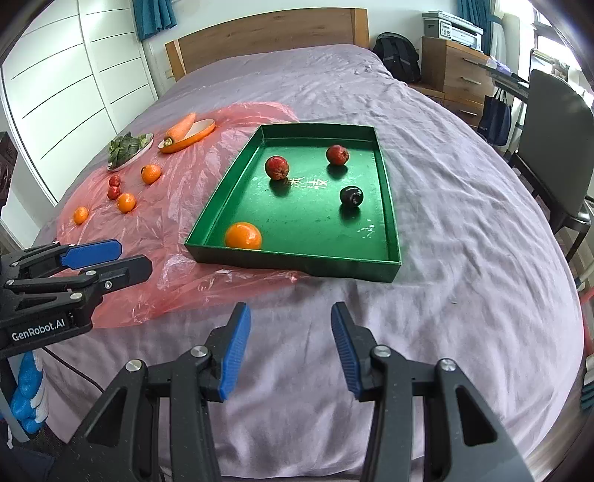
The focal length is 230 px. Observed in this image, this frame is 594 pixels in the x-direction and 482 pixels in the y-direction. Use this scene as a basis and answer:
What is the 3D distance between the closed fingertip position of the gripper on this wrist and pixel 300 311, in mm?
69

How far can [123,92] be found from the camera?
107.0 cm

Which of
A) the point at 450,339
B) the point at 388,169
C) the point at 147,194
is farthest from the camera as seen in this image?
the point at 147,194

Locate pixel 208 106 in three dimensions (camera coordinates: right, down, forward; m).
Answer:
(-0.297, -0.520, 0.680)

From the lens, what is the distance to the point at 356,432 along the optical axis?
0.118m

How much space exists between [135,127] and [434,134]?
1.153 metres

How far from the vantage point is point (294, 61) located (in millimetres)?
970

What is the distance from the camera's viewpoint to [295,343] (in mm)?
175

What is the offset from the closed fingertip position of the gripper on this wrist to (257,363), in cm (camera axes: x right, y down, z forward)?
(-2.7, 5.7, 3.8)

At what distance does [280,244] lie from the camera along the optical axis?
0.253 metres

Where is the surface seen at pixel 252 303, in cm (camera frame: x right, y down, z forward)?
(-3.5, 5.1, 20.7)

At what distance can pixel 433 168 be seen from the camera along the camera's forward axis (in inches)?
11.55

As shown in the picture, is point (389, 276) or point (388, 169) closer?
point (389, 276)

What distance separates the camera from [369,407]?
0.129 metres

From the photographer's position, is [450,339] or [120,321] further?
[120,321]

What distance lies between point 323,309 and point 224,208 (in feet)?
0.640

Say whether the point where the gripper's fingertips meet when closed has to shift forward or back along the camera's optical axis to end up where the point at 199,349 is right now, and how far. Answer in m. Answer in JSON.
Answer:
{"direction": "back", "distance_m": 0.051}

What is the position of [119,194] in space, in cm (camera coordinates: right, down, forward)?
(-40.2, -12.8, 41.8)

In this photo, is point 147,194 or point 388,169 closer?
point 388,169

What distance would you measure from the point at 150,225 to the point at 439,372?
1.215 ft

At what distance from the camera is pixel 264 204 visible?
298 mm

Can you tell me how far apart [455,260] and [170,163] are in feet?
1.736

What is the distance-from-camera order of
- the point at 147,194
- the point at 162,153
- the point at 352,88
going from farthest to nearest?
the point at 352,88 > the point at 162,153 > the point at 147,194

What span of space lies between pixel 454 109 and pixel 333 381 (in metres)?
1.816

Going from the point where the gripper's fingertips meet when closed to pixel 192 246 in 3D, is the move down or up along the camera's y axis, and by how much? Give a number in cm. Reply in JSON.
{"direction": "up", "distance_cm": 3.9}

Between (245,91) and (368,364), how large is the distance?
96.6cm

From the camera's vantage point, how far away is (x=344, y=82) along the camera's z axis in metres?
0.714
